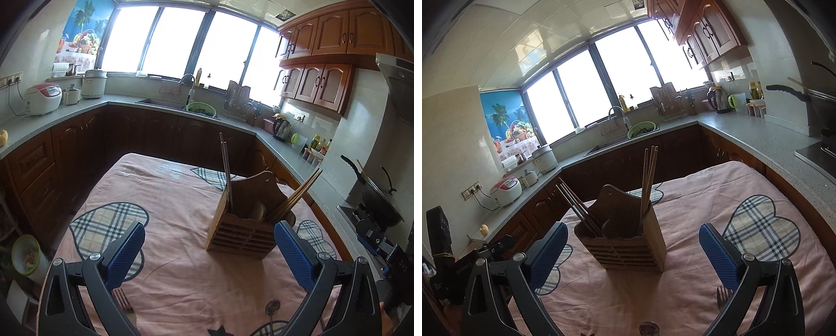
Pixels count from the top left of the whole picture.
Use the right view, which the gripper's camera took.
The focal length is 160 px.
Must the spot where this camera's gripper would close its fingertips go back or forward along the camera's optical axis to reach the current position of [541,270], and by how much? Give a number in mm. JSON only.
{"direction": "back", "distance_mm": 63}

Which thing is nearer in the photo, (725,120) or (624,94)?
(725,120)

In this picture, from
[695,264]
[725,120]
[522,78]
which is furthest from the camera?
[522,78]

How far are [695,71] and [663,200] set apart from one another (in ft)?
5.758

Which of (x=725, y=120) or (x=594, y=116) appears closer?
(x=725, y=120)

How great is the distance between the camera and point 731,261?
2.43 inches

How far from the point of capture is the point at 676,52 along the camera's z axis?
1513 millimetres

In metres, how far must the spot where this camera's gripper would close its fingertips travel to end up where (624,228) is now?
0.166

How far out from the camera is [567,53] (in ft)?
5.288

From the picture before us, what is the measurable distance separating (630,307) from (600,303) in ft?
0.220

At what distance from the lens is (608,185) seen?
0.291 metres

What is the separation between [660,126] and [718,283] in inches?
59.22

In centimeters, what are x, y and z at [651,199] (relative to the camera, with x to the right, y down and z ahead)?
(6.3, 7.6, 52.6)

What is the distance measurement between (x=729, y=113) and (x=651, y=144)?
74.1 cm

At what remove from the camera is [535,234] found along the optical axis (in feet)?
3.407

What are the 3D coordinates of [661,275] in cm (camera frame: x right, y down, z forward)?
(5.8, 19.4, 27.0)

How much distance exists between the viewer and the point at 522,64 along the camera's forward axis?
131.1cm

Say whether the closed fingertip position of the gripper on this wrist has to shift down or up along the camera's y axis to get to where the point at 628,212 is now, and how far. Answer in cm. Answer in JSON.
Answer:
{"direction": "down", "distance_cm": 3.0}

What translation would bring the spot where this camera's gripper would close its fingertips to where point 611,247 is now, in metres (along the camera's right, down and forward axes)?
(-0.039, 0.093, 0.143)

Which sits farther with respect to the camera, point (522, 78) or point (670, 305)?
point (522, 78)

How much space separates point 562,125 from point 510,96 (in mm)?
1046

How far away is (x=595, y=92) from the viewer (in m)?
1.907

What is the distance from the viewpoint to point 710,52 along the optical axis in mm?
853

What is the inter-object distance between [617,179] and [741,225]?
4.405 feet

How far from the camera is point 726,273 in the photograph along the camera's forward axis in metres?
0.064

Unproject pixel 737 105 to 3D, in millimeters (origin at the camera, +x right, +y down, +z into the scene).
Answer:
(810, -553, 938)

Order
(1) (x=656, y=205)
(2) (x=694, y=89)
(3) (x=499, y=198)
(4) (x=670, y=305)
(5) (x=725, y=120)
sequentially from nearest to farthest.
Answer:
(4) (x=670, y=305), (1) (x=656, y=205), (5) (x=725, y=120), (3) (x=499, y=198), (2) (x=694, y=89)
